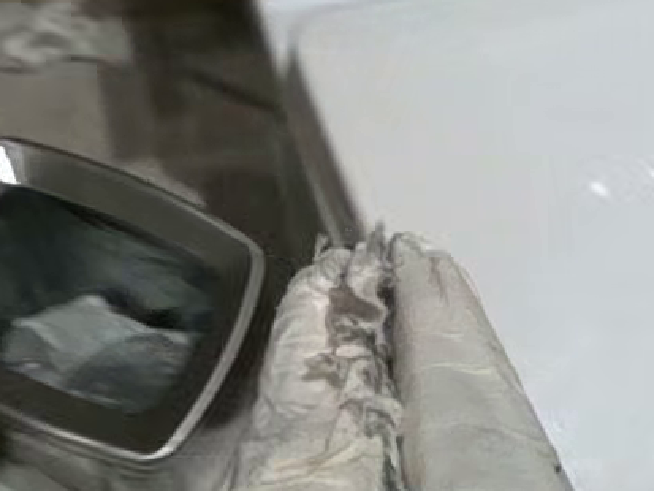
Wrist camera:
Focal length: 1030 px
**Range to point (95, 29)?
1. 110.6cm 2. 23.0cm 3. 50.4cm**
1.

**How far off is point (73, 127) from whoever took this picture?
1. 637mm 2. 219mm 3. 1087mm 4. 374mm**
3.

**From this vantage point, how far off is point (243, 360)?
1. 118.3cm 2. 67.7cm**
2.

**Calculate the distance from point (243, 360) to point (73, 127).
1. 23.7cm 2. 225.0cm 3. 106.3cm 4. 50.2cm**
4.

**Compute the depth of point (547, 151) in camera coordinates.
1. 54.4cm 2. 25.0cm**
1.

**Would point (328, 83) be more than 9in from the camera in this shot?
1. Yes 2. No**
1.

